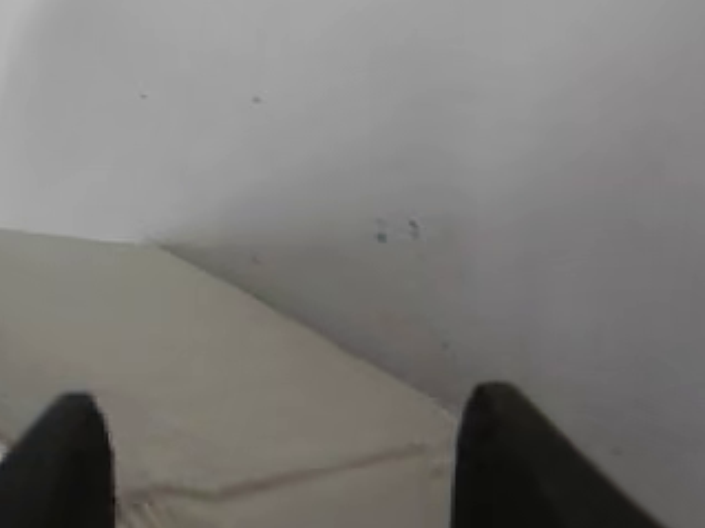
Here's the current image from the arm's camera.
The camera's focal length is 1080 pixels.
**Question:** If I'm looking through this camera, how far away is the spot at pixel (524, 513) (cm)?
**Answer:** Roughly 9.3 cm.

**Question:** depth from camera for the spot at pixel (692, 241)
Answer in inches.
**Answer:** Roughly 8.4 in.

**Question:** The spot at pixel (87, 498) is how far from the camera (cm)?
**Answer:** Roughly 10.4 cm.

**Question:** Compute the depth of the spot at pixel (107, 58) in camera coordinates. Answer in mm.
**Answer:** Roughly 314 mm.

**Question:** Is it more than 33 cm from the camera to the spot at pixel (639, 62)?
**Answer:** No.

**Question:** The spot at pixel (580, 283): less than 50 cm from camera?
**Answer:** Yes.

